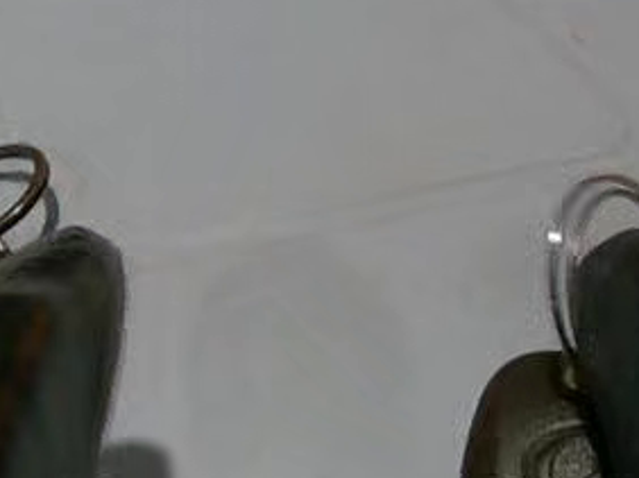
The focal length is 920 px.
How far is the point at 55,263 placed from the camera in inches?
3.67

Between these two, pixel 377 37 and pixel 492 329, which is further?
pixel 377 37

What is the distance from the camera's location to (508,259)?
5.63 inches

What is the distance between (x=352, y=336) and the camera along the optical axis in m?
0.14

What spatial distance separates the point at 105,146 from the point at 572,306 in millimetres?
92

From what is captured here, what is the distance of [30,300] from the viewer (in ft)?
0.26

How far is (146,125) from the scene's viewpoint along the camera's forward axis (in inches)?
6.80

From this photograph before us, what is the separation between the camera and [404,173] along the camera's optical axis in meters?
0.16

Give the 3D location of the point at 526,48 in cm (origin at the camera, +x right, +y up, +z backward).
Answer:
(4.1, 3.8, -18.4)

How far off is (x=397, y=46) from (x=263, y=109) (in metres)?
0.03

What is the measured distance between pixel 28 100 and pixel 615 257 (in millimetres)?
123

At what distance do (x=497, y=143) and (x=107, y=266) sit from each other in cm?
8.3

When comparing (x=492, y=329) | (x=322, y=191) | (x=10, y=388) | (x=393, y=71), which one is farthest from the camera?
(x=393, y=71)

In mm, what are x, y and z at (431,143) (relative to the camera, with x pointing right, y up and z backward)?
(20, 17, -164)

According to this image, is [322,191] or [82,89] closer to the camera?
[322,191]

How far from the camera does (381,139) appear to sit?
0.17 m

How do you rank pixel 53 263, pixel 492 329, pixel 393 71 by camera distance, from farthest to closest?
pixel 393 71
pixel 492 329
pixel 53 263

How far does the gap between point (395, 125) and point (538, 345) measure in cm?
5.4

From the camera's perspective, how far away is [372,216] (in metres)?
0.15

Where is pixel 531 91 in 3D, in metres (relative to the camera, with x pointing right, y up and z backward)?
(0.040, 0.028, -0.174)

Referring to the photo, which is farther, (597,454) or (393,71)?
(393,71)

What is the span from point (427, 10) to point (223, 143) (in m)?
0.06

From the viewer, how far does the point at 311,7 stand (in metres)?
0.20
